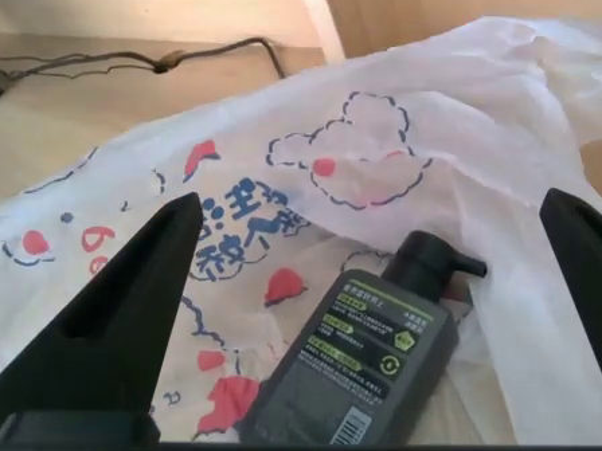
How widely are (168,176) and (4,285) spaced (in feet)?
0.257

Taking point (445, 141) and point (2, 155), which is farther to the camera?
point (2, 155)

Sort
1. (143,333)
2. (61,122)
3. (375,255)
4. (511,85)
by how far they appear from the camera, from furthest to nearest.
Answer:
(61,122) > (375,255) > (511,85) > (143,333)

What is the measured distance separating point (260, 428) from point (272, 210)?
13.6cm

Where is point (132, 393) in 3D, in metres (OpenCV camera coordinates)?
(-0.030, 0.030, 0.081)

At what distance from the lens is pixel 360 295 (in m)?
0.219

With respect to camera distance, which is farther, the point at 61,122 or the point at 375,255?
the point at 61,122

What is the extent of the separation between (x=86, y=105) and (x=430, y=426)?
0.523 m

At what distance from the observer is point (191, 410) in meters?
0.252

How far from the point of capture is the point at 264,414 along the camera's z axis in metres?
0.199

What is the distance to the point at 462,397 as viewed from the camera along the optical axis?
0.653 ft

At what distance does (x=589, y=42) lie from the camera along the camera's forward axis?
0.160 m

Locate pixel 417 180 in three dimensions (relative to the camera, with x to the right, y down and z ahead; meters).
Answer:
(0.063, -0.024, 0.232)

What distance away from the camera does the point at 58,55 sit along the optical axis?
678 mm

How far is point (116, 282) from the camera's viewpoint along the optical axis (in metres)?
0.088

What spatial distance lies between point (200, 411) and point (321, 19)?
23.7cm

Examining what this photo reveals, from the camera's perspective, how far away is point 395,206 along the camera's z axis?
245 millimetres

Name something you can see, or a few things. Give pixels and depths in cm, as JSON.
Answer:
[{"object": "dark pump bottle", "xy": [351, 352], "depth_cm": 20.2}]
